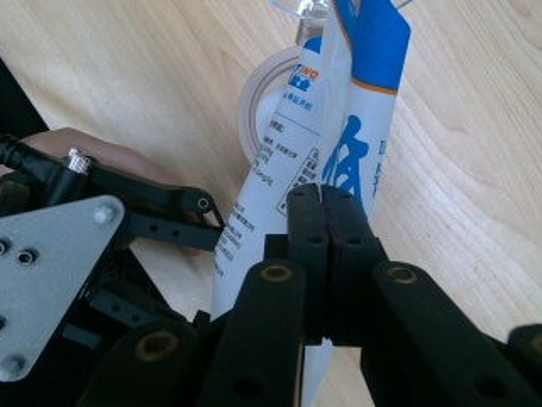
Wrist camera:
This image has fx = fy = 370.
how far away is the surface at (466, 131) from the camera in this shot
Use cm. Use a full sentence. The surface at (466, 131) is at a depth of 28.3 cm.
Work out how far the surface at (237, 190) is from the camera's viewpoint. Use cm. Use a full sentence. Along the camera's viewing axis, the surface at (237, 190) is 28.3 cm out.
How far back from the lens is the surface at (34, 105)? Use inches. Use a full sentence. The surface at (34, 105) appears at a camera distance of 11.2 in.
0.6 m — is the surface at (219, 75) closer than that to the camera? Yes.
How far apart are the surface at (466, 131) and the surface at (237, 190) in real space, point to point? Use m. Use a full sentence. The direct distance between the surface at (466, 131) and the surface at (237, 190) works out to 0.186 m.
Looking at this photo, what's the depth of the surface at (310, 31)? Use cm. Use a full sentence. The range from the camera to the surface at (310, 31) is 18.4 cm.
